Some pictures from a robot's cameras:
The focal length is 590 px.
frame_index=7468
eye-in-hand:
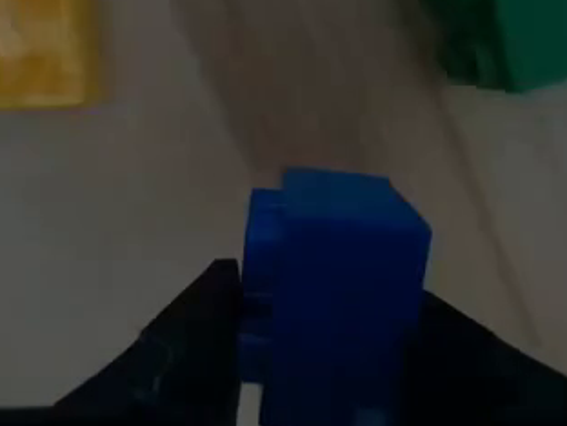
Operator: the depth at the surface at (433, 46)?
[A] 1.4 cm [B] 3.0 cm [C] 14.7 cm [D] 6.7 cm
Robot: [C] 14.7 cm
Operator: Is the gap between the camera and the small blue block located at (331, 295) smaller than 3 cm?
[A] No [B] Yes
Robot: [A] No
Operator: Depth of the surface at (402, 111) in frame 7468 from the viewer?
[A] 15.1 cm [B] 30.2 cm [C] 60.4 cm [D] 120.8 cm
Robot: [A] 15.1 cm
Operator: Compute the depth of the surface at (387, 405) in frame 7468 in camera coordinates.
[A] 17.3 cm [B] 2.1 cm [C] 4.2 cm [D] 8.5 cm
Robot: [D] 8.5 cm
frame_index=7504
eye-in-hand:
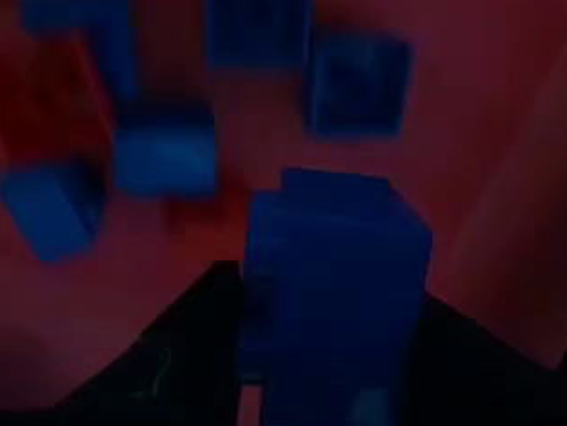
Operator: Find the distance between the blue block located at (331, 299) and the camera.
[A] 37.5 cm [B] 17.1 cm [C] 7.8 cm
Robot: [C] 7.8 cm
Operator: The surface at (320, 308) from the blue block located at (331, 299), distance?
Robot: 0.2 cm.
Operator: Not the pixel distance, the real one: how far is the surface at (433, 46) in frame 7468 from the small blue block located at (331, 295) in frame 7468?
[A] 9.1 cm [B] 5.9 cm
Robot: [A] 9.1 cm
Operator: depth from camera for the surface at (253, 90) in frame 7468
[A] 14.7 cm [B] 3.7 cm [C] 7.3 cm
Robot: [A] 14.7 cm
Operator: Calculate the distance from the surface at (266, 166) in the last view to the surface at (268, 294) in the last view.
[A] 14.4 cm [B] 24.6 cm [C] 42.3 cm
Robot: [A] 14.4 cm
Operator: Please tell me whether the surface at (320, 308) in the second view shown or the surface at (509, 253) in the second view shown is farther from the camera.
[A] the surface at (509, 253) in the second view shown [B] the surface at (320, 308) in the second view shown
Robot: [A] the surface at (509, 253) in the second view shown
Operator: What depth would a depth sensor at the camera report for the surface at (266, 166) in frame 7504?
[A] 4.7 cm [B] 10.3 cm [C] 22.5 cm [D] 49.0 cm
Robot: [C] 22.5 cm
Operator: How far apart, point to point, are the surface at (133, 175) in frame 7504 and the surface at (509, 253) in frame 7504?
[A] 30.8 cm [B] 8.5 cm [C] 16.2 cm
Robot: [C] 16.2 cm
